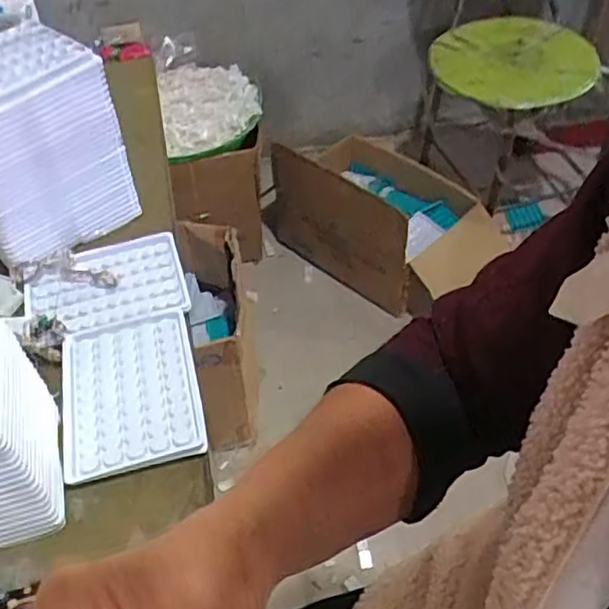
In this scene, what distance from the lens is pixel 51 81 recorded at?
503mm

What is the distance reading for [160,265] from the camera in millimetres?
557

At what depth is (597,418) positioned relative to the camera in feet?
0.77

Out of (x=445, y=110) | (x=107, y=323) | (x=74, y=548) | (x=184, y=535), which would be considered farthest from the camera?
(x=445, y=110)

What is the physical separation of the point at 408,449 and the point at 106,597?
176 mm

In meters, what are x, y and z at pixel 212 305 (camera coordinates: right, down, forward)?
(-0.184, 0.002, 1.303)

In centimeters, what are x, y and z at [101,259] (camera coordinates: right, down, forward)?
(-17.7, -3.9, 56.6)

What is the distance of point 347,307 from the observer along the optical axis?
1461 millimetres

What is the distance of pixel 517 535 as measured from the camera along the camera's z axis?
10.32 inches

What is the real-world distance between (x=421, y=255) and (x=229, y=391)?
483 mm

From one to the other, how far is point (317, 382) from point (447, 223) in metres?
0.46

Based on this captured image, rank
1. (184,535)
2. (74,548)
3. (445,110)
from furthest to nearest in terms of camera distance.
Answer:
(445,110)
(74,548)
(184,535)

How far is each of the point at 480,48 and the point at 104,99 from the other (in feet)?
3.25

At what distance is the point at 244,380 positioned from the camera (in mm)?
1133

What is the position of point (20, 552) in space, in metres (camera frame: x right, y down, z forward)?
(-0.177, 0.154, 0.405)

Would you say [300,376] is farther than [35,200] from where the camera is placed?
Yes

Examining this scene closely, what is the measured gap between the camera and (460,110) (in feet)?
5.53

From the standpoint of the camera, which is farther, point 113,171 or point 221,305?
point 221,305

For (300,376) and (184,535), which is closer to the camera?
(184,535)

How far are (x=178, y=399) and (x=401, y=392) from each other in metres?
0.18

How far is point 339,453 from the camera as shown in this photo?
0.31 meters

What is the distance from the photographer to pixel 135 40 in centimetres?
150.7

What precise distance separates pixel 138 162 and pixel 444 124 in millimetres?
905
